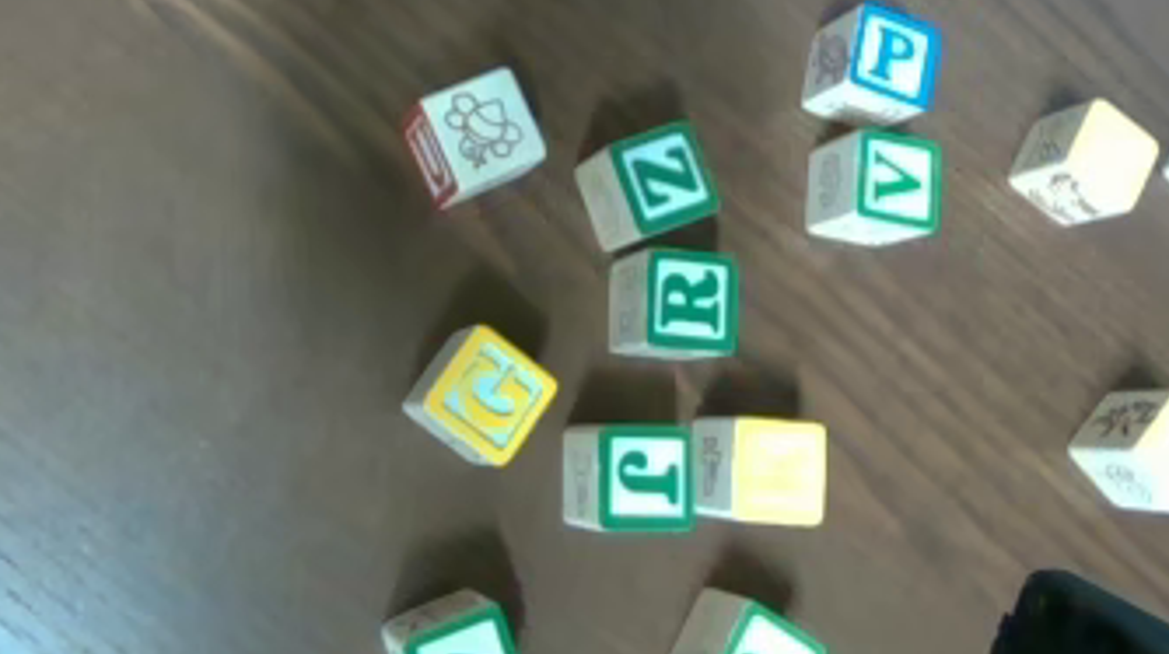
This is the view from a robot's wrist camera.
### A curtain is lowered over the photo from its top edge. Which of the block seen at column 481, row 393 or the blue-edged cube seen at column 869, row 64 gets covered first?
The blue-edged cube.

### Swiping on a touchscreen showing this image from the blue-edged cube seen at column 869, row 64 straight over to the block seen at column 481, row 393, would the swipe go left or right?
Left.

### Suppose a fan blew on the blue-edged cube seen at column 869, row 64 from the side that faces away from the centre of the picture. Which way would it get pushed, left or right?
Left.

